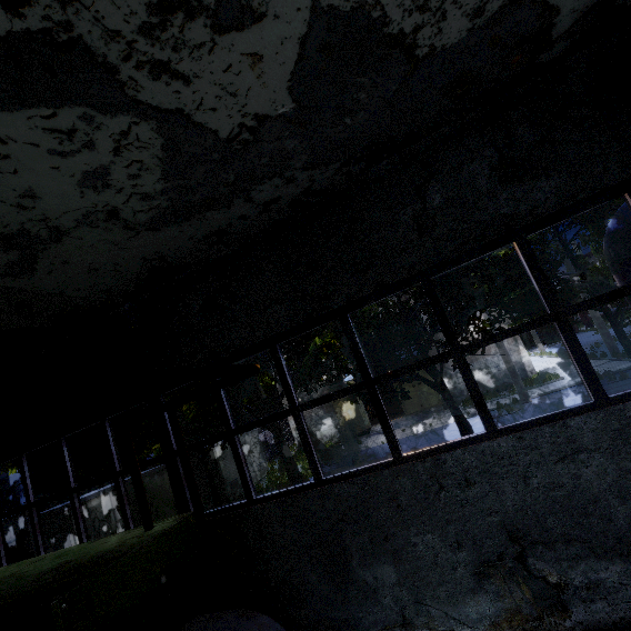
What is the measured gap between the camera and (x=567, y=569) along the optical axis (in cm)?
430

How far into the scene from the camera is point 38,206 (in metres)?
3.91

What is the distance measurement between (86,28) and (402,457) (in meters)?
5.60

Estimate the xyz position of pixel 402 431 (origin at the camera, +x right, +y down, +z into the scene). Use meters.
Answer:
(5.64, 7.59, 22.91)

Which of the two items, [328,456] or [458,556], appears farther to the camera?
[328,456]

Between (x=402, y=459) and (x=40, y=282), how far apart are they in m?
5.97

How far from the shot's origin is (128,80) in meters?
3.04

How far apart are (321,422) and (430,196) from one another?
2573 cm

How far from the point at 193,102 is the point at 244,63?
1.97 feet

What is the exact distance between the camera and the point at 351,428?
26.3m

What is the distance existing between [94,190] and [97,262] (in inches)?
65.5

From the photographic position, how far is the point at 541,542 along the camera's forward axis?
4.41m

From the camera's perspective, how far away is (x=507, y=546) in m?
4.52

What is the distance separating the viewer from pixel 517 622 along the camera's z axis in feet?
14.4

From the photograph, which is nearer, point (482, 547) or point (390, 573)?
point (482, 547)

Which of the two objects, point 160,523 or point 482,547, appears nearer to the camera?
point 482,547

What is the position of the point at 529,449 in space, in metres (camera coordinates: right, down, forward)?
(2.74, 1.73, 4.56)

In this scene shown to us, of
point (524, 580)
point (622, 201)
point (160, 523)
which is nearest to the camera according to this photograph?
point (524, 580)

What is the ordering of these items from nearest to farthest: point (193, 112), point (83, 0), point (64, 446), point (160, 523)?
point (83, 0) < point (193, 112) < point (160, 523) < point (64, 446)

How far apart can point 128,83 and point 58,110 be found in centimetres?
64

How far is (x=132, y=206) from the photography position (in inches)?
176

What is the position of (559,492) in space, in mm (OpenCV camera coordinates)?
(3032, 2217, 4404)

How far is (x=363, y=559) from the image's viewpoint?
507 centimetres
